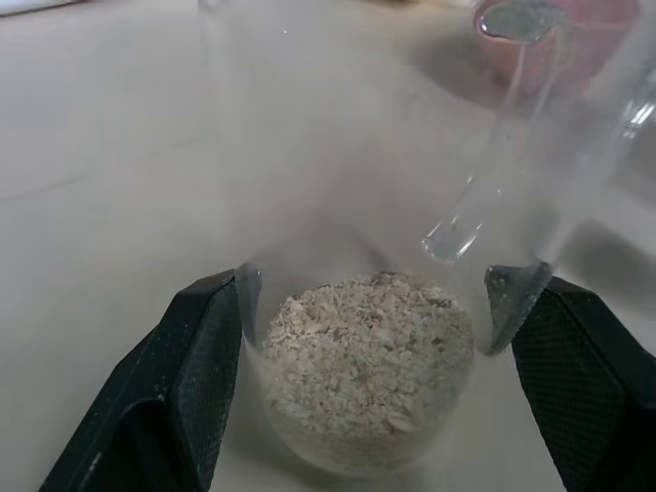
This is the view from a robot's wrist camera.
Which is closer: pixel (522, 333), pixel (587, 366)?
A) pixel (587, 366)
B) pixel (522, 333)
A
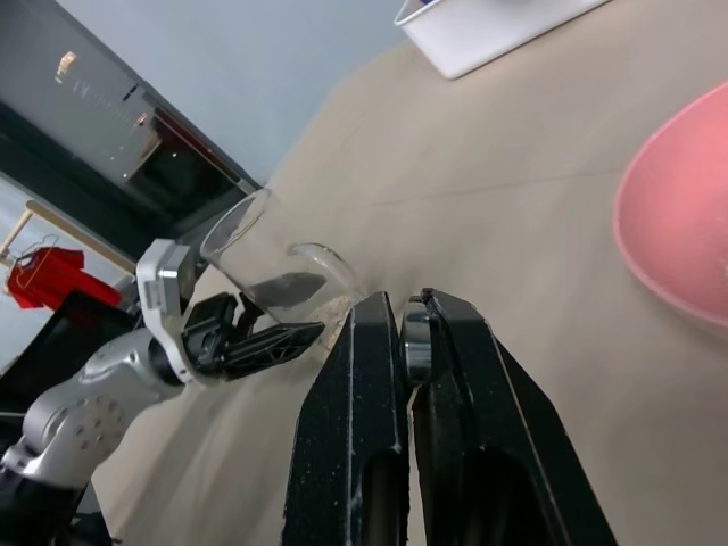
Which is closer: pixel (579, 243), pixel (515, 57)?
A) pixel (579, 243)
B) pixel (515, 57)
A
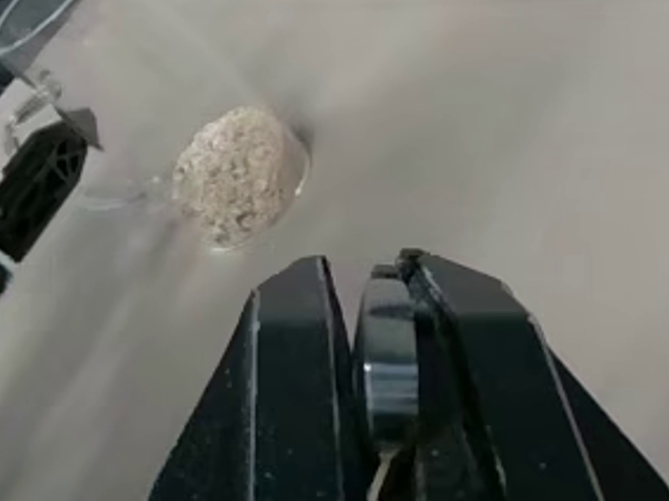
Which is closer: pixel (507, 317), pixel (62, 308)?
A) pixel (62, 308)
B) pixel (507, 317)
B
